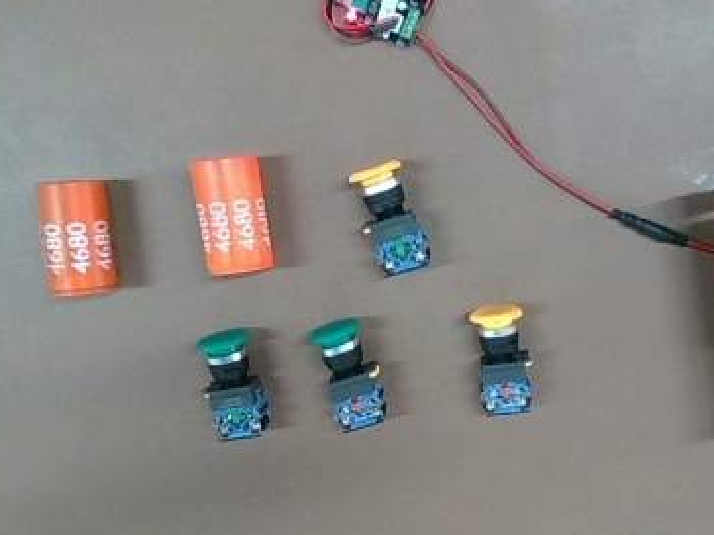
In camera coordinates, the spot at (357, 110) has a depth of twenty-two inches.
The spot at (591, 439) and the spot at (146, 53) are seventeen inches apart.
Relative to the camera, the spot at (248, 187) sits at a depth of twenty-one inches.
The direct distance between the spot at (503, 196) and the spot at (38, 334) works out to fifteen inches.
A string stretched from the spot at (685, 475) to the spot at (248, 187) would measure sixteen inches.
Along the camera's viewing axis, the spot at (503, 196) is twenty-two inches out.
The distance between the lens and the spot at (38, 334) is twenty-four inches.
